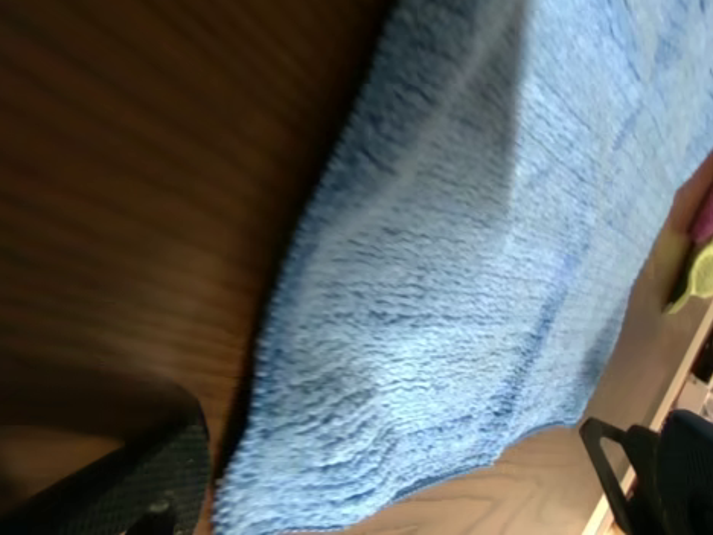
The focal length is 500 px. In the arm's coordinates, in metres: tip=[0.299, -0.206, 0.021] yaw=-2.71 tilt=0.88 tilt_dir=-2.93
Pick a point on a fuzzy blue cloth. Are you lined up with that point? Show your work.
Fuzzy blue cloth: at (555, 95)
Where the gripper would land if lowered straight down: (310, 356)
Gap right in the picture: about 0.099 m
Gap up in the picture: about 0.037 m
Picture right, in the arm's axes = (cos(yaw), sin(yaw)) = (cos(-2.71), sin(-2.71)) = (-0.908, -0.418)
Picture up, in the arm's axes = (-sin(yaw), cos(yaw)) = (0.418, -0.908)
Move = gap right * picture right + gap up * picture up = 0.099 * (-0.908, -0.418) + 0.037 * (0.418, -0.908) = (-0.074, -0.075) m
New position = tip + move = (0.299, -0.206) + (-0.074, -0.075) = (0.225, -0.281) m
Distance to move = sqrt((-0.074)^2 + (-0.075)^2) = 0.105 m
Lined up (within 0.02 m)? 0.105 >= 0.02, so no
